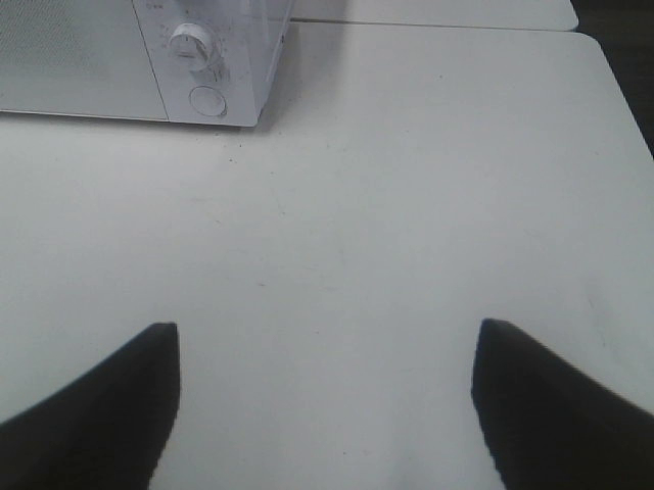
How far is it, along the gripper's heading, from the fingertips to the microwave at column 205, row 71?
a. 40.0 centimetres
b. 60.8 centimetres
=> a.
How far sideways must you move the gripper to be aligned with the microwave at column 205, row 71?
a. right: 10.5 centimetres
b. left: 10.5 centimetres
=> b.
